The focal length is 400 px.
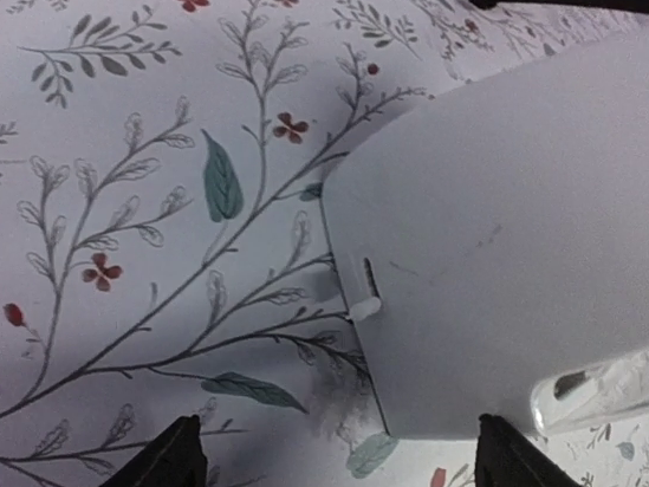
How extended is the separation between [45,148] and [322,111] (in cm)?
10.8

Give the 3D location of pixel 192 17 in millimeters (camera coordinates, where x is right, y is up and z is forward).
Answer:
(-58, 97, 149)

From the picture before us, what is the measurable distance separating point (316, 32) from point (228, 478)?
185 millimetres

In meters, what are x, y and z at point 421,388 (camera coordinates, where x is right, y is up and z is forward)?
(0.030, -0.045, 0.118)

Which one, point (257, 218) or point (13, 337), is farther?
point (257, 218)

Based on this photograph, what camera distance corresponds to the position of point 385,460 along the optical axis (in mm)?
131

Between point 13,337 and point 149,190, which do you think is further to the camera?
point 149,190

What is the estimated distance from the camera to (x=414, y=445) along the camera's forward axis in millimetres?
137

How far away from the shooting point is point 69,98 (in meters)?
0.121

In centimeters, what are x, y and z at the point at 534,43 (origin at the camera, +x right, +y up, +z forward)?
(16.1, 15.4, 25.5)

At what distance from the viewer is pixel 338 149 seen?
0.518 feet

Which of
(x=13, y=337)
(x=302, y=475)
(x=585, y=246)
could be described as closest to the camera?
(x=585, y=246)

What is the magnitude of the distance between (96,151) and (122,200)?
0.021 metres

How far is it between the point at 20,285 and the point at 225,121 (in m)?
0.092

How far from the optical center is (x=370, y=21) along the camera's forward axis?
187 millimetres

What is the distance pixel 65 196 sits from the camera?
114mm

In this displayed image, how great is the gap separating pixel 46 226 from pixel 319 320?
0.098 m

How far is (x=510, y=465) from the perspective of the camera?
0.072 metres

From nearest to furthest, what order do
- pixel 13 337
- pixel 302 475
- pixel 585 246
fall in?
pixel 585 246
pixel 13 337
pixel 302 475

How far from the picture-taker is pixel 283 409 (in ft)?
0.407

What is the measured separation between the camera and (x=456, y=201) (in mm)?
104

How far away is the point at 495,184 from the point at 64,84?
150 mm
